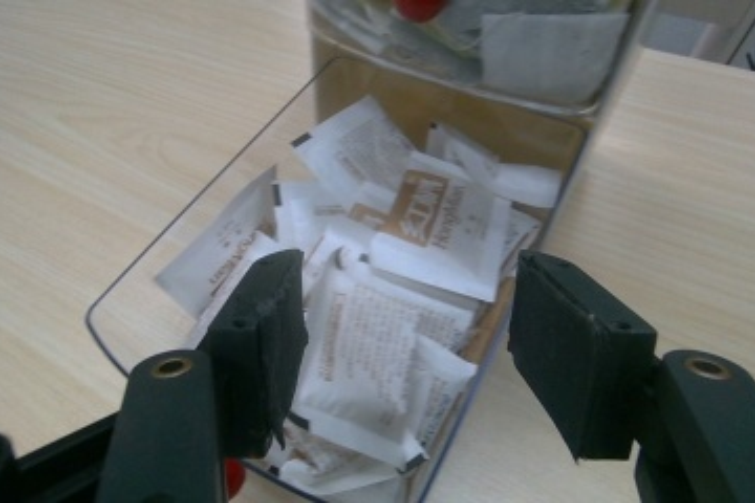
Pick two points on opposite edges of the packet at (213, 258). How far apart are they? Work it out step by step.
Actual size ~ 5.7 cm
Edge pixels: (174, 299), (272, 199)
Size in the image = sqrt((272 - 174)**2 + (299 - 199)**2) = 140 px
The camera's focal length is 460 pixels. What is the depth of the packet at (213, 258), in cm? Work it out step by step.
Depth = focal length * actual size / size in the image = 460 * 5.7 / 140 = 18.7 cm
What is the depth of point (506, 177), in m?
0.203
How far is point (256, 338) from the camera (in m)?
0.071
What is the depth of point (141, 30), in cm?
42.1
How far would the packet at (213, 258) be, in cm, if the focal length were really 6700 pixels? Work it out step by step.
Depth = focal length * actual size / size in the image = 6700 * 5.7 / 140 = 272.8 cm
